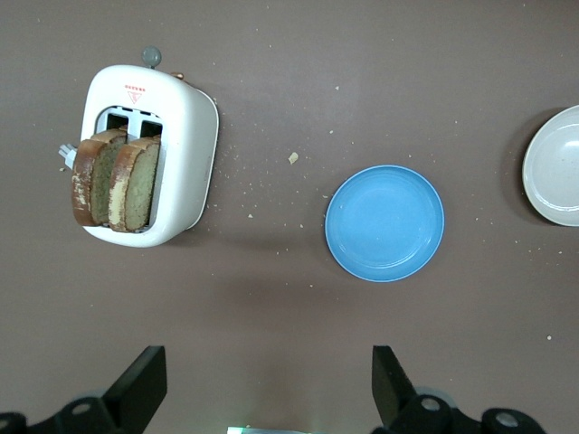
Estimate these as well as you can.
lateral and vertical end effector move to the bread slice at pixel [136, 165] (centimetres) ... left: 15.7, up: 10.3
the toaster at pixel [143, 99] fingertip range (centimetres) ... 36.1
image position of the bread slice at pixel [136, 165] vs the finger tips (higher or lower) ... higher
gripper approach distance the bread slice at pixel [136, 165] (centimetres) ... 21.7
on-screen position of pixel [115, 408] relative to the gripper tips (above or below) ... below
